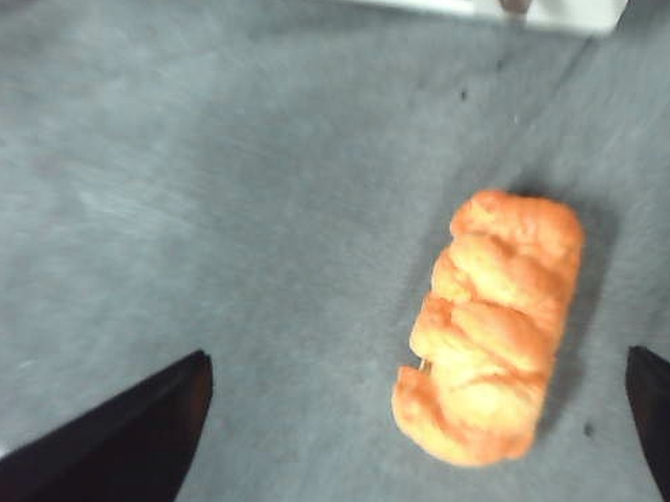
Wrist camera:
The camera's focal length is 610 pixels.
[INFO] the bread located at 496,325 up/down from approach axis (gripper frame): 1.8 inches down
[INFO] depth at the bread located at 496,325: 9.0 inches
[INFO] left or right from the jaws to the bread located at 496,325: Right
